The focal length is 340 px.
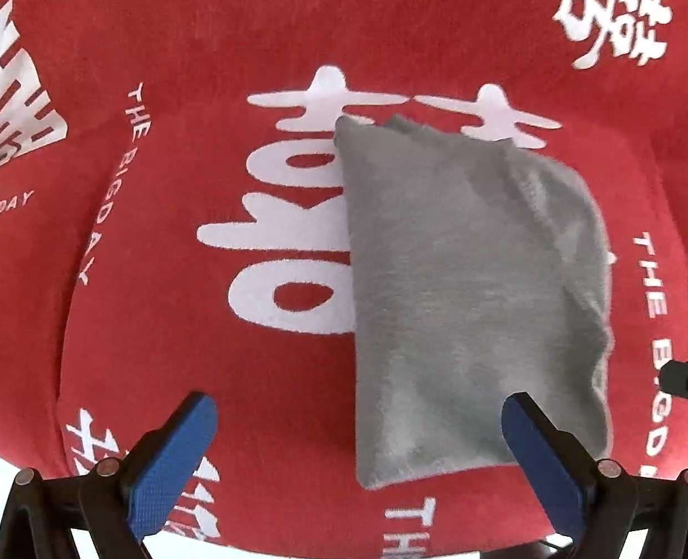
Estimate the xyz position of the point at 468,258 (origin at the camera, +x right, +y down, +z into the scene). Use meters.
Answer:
(0.081, -0.014, 0.214)

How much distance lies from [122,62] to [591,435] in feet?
1.947

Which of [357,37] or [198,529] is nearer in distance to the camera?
[198,529]

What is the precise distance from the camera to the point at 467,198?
9.21 inches

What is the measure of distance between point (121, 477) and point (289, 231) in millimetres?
240

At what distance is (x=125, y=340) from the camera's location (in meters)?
0.266

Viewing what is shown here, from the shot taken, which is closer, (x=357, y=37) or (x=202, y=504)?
(x=202, y=504)

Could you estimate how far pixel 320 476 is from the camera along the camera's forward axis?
22.6 centimetres

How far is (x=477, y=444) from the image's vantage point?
0.621ft

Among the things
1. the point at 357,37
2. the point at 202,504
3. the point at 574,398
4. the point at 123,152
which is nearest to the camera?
the point at 574,398

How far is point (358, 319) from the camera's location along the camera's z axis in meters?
0.205

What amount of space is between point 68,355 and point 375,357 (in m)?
0.319

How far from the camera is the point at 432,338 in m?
0.194

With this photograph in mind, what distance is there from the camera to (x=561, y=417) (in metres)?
0.186

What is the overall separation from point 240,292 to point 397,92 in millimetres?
278

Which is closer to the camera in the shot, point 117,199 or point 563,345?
point 563,345

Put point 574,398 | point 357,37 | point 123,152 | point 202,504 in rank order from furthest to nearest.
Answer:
point 123,152
point 357,37
point 202,504
point 574,398

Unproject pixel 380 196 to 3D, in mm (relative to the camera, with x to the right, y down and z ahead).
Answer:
(25, -58, 235)

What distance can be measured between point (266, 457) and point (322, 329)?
10.9cm

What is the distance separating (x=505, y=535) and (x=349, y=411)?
0.189 m

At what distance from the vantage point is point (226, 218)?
29.6 cm

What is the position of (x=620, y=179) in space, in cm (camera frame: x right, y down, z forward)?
(33.8, -12.8, 31.0)

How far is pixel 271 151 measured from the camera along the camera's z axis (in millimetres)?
322
